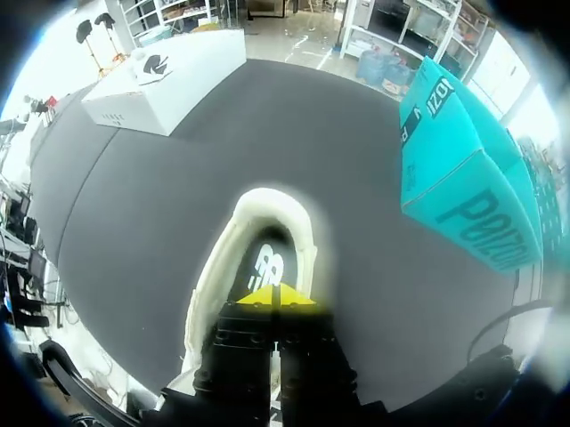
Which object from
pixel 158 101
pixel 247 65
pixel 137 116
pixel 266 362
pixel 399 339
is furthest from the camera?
pixel 247 65

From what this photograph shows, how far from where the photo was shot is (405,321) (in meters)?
0.178

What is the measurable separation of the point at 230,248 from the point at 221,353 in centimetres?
7.9

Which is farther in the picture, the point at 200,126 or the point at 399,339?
the point at 200,126

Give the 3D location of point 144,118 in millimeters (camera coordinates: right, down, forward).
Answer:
(-230, -166, 229)

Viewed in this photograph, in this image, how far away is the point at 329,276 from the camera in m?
0.200

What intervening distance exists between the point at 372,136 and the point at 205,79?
1.062ft

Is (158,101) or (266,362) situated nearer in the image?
(266,362)

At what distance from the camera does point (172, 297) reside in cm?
18.6

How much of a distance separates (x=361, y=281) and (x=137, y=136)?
0.447 m

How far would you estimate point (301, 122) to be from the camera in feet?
0.891

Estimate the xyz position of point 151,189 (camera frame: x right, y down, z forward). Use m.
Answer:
(-0.188, -0.039, 0.231)

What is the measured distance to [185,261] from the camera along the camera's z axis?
7.90 inches

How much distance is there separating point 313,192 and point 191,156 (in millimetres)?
185

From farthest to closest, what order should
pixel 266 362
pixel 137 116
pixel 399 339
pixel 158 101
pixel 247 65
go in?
pixel 247 65 > pixel 137 116 > pixel 158 101 > pixel 399 339 > pixel 266 362

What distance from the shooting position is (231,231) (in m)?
0.128

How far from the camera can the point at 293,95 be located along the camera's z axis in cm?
29.6

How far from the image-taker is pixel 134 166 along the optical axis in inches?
9.60

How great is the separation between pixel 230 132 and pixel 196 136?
57 millimetres

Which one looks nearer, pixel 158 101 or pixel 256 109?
pixel 158 101

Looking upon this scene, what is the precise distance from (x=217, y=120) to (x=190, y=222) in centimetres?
17.6

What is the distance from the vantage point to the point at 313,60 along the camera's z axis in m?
1.709

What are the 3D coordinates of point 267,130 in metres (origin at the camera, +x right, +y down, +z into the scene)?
(-0.018, -0.129, 0.264)
